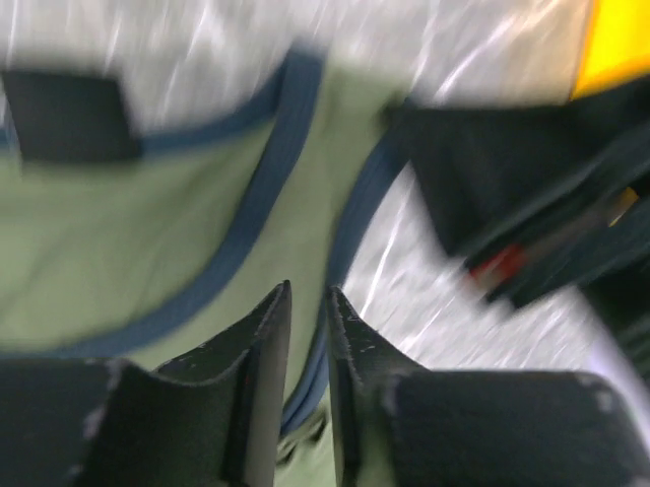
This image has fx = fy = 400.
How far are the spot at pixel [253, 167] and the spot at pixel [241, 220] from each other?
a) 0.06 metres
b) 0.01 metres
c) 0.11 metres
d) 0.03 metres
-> d) 0.03 metres
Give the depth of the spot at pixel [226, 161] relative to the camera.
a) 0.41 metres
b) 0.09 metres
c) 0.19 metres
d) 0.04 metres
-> c) 0.19 metres
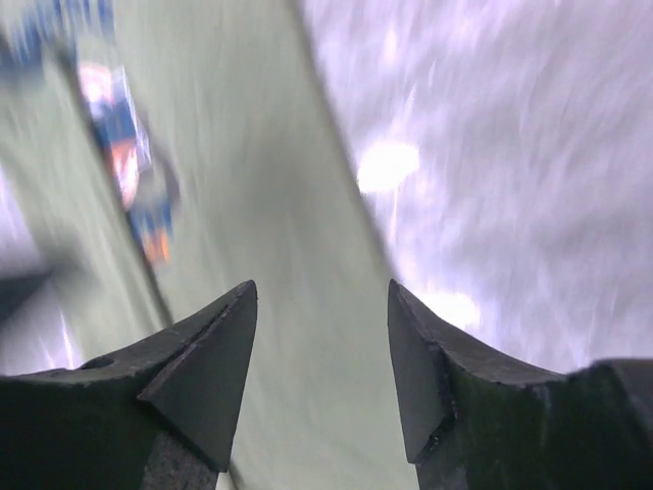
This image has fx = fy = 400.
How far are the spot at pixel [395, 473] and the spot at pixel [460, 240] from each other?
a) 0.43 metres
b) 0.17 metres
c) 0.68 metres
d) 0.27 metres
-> b) 0.17 metres
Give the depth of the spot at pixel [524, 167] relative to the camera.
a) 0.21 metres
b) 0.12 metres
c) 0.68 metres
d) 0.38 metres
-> a) 0.21 metres
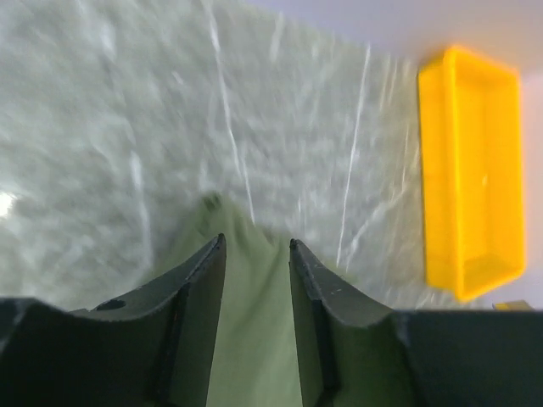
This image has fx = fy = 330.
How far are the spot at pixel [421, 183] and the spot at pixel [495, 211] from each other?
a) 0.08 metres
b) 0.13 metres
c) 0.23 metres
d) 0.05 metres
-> c) 0.23 metres
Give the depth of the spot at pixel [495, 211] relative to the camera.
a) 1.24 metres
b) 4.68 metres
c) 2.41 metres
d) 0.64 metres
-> d) 0.64 metres
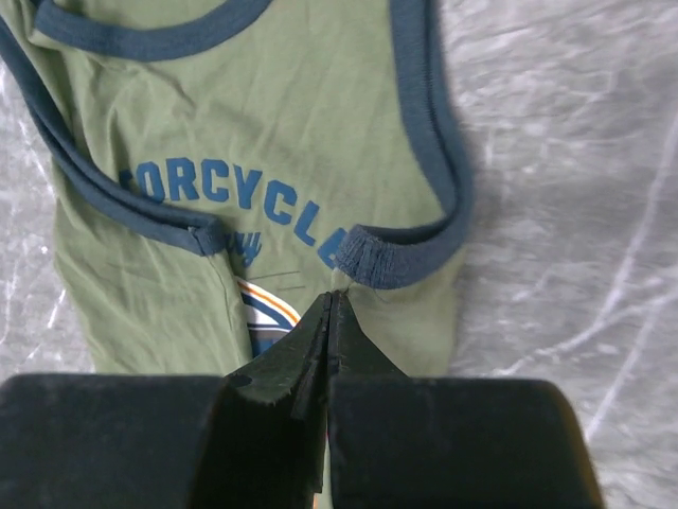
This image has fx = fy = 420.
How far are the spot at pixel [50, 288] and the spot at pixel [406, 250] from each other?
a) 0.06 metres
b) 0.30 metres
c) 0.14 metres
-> b) 0.30 metres
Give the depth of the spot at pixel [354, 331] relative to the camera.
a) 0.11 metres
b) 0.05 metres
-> a) 0.11 metres
